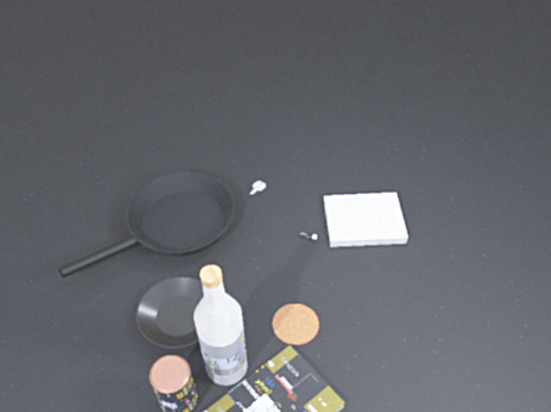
(1) the can at 174,387 vs point 77,211, which is further away
Answer in a sentence.
Solution: My answer is point 77,211.
(2) distance from camera to point 47,101 (meters)? Tell me briefly.
Solution: 1.54 m.
(3) Is the coaster at 295,324 or the pan at 171,217 the nearer one? Tell me briefly.
Solution: The coaster.
(4) What's the camera depth reading for the bottle at 220,330 (meters)? Answer in a sentence.
Solution: I'd say 0.84 m.
(5) What's the 3D distance the can at 174,387 to the bottle at 220,330 (meters)? Tell me briefly.
Solution: Around 0.12 m.
(6) What depth would a depth sensor at the camera report for point 182,182 (meters)? Tell me briefly.
Solution: Estimated at 1.29 m.
